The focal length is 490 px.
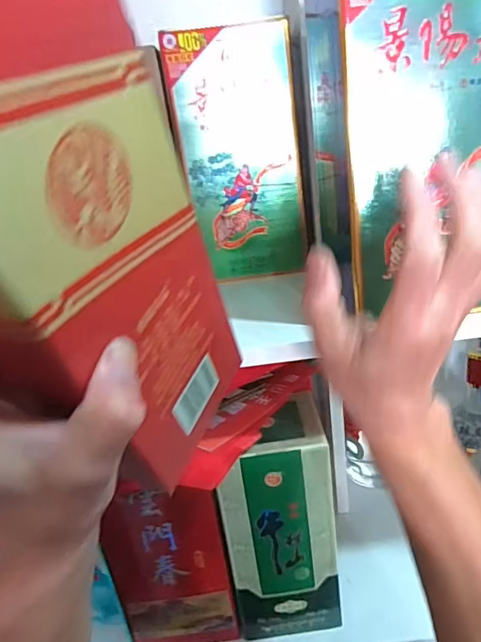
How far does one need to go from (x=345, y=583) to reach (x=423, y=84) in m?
0.577

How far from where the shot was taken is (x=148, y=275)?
0.747ft

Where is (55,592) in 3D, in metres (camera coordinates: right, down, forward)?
(-0.095, 0.141, 0.248)

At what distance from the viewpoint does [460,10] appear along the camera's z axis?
0.345 meters

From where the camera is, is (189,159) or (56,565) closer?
(56,565)

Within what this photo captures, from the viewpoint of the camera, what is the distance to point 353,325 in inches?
12.14

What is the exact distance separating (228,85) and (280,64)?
61mm

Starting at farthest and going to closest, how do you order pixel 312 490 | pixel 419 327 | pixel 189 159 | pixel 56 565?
pixel 189 159, pixel 312 490, pixel 419 327, pixel 56 565

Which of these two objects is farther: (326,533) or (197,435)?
(326,533)

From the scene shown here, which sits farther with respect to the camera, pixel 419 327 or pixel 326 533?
pixel 326 533

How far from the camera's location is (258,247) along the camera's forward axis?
0.624 m

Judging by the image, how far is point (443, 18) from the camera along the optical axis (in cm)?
34.5

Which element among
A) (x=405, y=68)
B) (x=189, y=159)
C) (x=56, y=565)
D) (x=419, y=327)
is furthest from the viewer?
(x=189, y=159)

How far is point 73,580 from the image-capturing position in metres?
0.254

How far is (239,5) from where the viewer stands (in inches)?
25.01

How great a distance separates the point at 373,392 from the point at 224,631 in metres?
0.440

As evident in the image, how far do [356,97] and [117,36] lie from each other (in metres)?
0.225

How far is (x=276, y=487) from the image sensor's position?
492 mm

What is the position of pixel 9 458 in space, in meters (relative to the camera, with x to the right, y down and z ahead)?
(-0.094, 0.057, 0.203)

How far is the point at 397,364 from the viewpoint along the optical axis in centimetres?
29.0

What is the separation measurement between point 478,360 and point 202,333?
0.553 meters

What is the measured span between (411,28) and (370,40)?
0.096ft

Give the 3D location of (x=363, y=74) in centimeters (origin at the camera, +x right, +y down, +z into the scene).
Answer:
(8.9, -17.4, 35.8)
